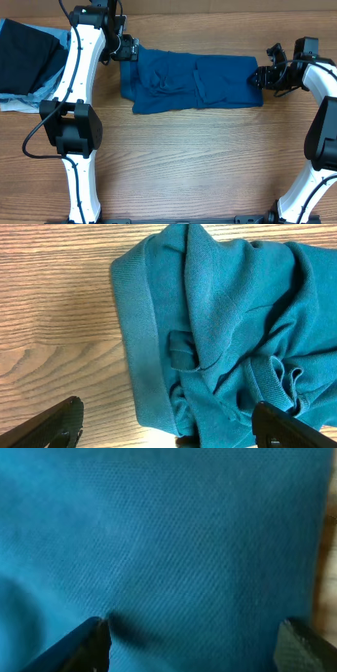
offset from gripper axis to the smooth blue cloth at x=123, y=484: Left: 25 mm, up: 30 mm
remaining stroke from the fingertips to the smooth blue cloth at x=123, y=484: 44 mm
